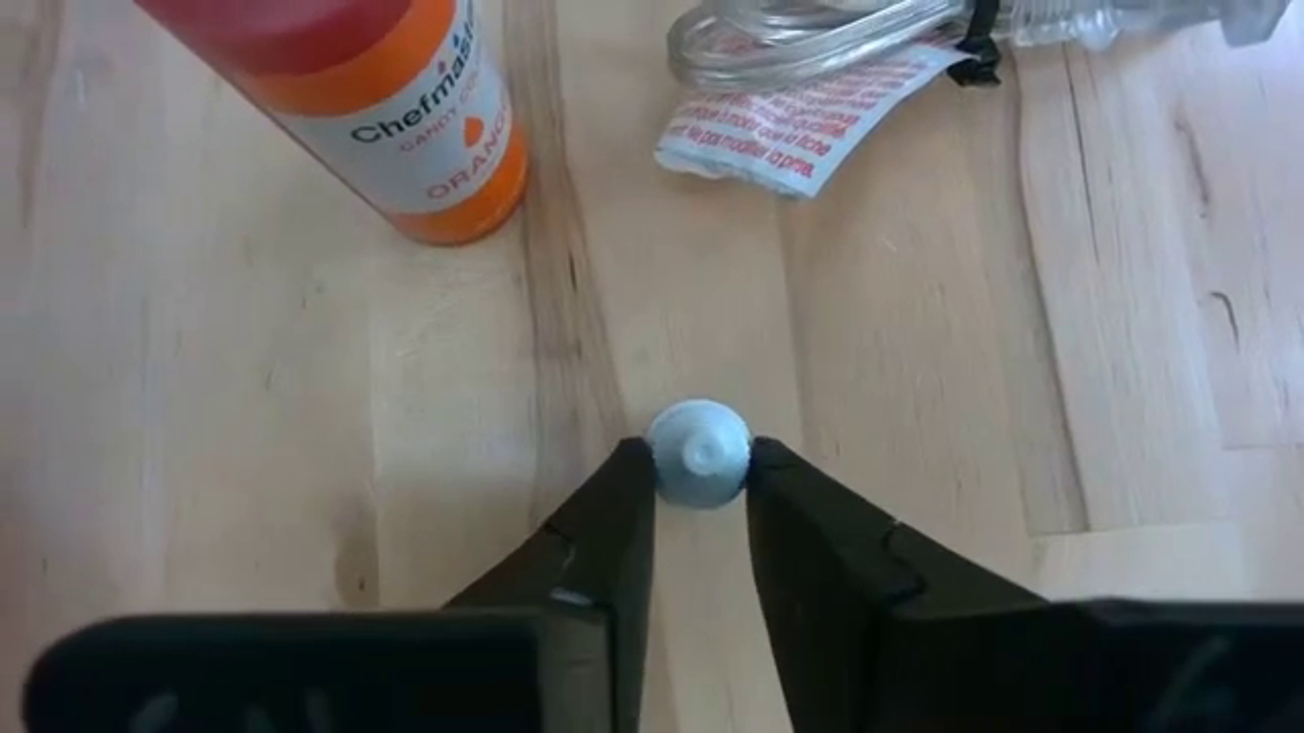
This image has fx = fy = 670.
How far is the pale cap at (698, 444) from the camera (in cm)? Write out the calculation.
True span ≈ 1.7 cm
Edge pixels: (693, 508), (702, 401)
Span in the image = √((702 − 693)² + (508 − 401)²) = 107 px
Distance from the camera = focal length × true span / span in the image = 670 × 1.7 / 107 = 10.6 cm
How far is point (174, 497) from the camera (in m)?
0.134
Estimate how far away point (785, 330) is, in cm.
14.0
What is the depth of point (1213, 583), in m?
0.134
